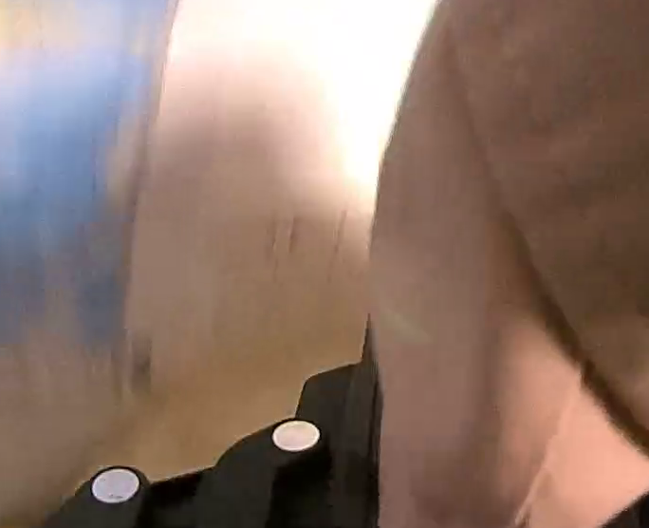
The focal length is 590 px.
the point at <174, 252> camera depth: 30 centimetres
the point at <264, 446> camera depth: 8 centimetres
the point at <12, 177> camera depth: 22 centimetres
the point at <85, 463> camera depth: 31 centimetres
the point at <0, 241> camera depth: 23 centimetres
the point at <41, 148> camera depth: 23 centimetres
depth reading for the point at <365, 415>: 9 centimetres
spatial distance the point at <0, 241> to the point at <174, 252>: 9 centimetres
